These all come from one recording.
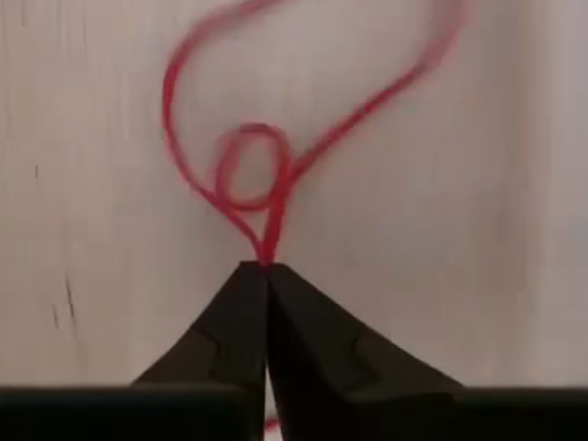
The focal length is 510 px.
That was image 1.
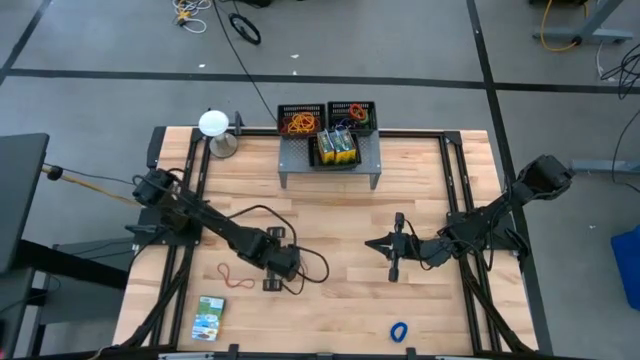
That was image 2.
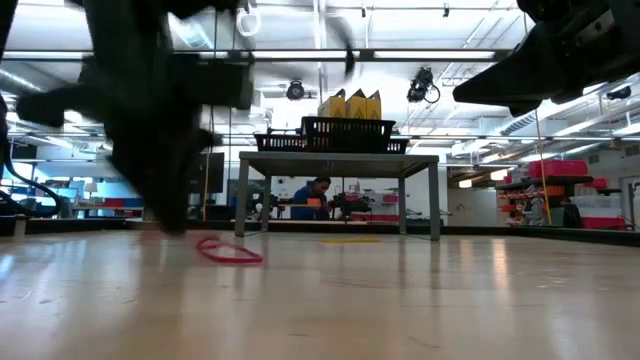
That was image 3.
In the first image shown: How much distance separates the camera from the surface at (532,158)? About 4.7 inches.
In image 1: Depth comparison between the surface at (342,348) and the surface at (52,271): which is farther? It's the surface at (52,271).
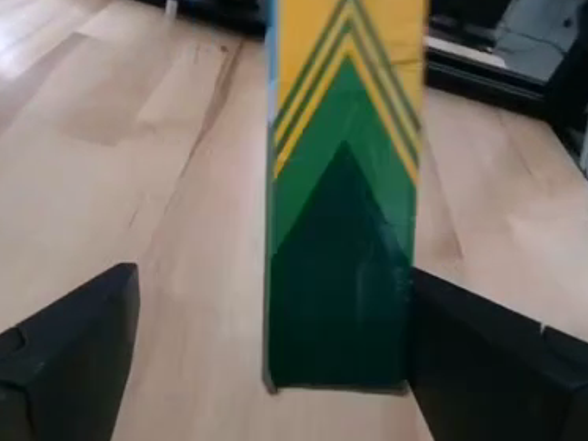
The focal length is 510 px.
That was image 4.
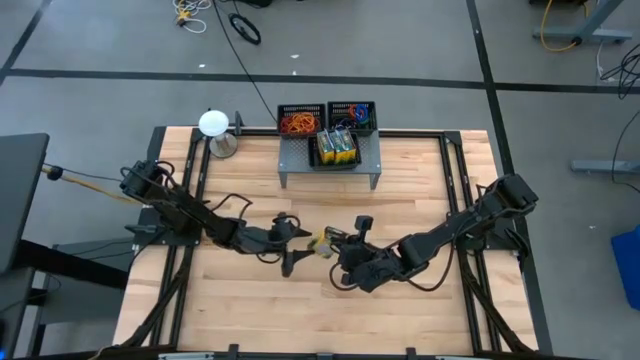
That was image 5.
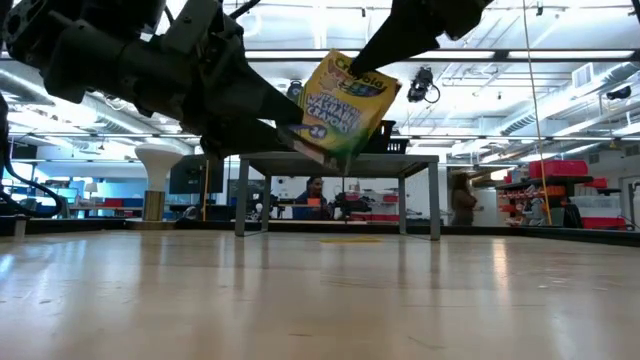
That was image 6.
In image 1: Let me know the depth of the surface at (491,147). Approximately 4.7 inches.
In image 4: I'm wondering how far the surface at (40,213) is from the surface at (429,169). That's roughly 11.4 inches.
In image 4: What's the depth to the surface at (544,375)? I'd estimate 2.6 inches.
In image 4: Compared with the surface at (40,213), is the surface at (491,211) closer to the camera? No.
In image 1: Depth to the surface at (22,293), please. The depth is 4.7 inches.
